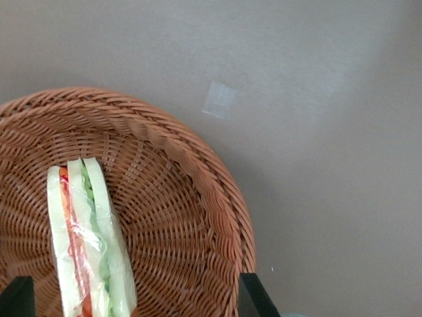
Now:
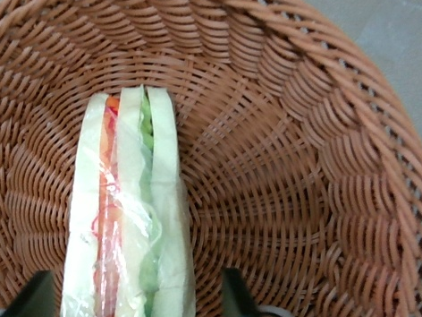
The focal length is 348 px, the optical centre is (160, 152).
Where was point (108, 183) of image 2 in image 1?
[72, 225]
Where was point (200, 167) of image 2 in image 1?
[125, 199]
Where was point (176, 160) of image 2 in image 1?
[108, 202]
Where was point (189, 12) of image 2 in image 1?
[101, 114]
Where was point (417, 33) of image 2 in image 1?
[232, 102]
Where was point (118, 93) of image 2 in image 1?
[64, 160]
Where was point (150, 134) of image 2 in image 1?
[90, 189]
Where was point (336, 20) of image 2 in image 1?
[189, 98]
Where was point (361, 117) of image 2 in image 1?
[199, 166]
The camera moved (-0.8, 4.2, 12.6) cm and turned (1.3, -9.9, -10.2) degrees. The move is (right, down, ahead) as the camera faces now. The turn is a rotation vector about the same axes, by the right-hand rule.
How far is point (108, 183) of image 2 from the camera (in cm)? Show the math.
Match in image 1: (72, 225)
Lens distortion: small
Corrected for the turn = (72, 225) rotated by (-1.3, 9.9, 10.2) degrees = (122, 220)
Parallax in y = 220 - 183 = 37 px
Pixels from centre = 220 - 152 = 68 px
Depth = (focal length · move down - pixels from centre · move ahead) / parallax = (348 · 4.2 - 68 · 12.6) / 37 = (1461.6 - 856.8) / 37 = 604.8 / 37 = 16.3 cm
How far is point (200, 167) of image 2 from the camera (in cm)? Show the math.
Match in image 1: (125, 199)
Lens distortion: small
Corrected for the turn = (125, 199) rotated by (-1.3, 9.9, 10.2) degrees = (176, 205)
Parallax in y = 205 - 167 = 38 px
Pixels from centre = 205 - 152 = 53 px
Depth = (focal length · move down - pixels from centre · move ahead) / parallax = (348 · 4.2 - 53 · 12.6) / 38 = (1461.6 - 667.8) / 38 = 793.8 / 38 = 20.9 cm
